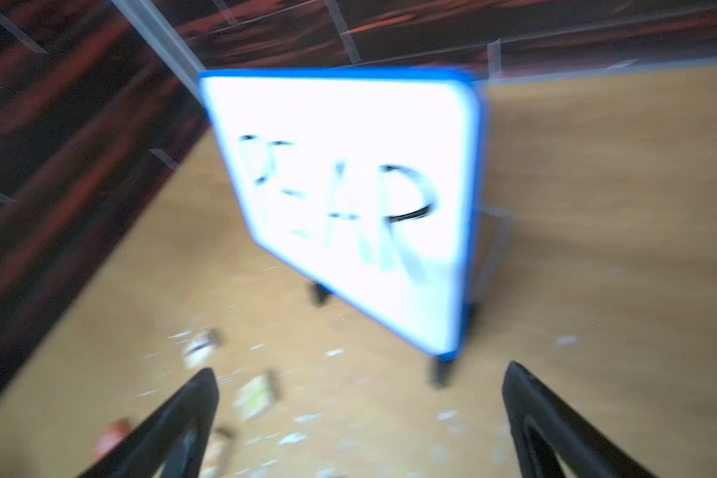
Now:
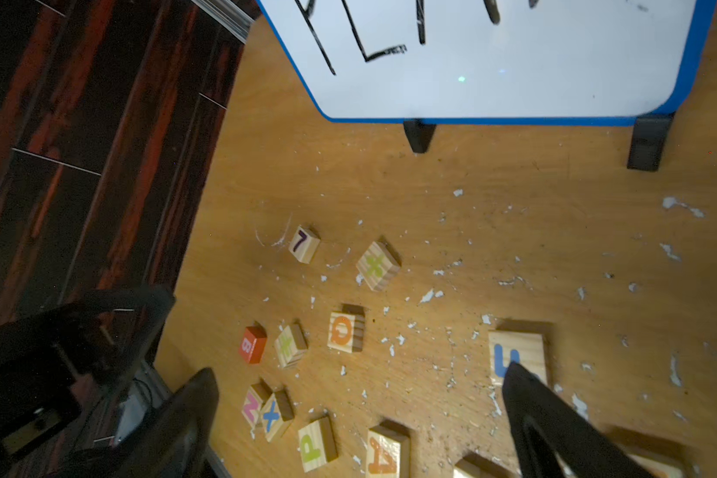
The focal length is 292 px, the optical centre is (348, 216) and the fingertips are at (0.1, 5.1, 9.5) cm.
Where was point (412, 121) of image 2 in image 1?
[314, 282]
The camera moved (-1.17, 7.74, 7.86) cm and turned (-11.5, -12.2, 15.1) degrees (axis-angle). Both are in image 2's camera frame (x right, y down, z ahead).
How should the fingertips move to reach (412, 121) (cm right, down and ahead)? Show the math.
Same point in image 1: (314, 282)
Lens distortion: small, but non-square pixels can throw off triangulation
Depth ≈ 25.5 cm
Right of the camera ≈ 5.6 cm
Down from the camera ≈ -7.7 cm
From the fingertips = (right, down, depth) − fingertips = (5.6, -7.7, 25.5) − (0.1, 5.1, 9.5) = (5.5, -12.8, 16.0) cm
Between the fingers? no
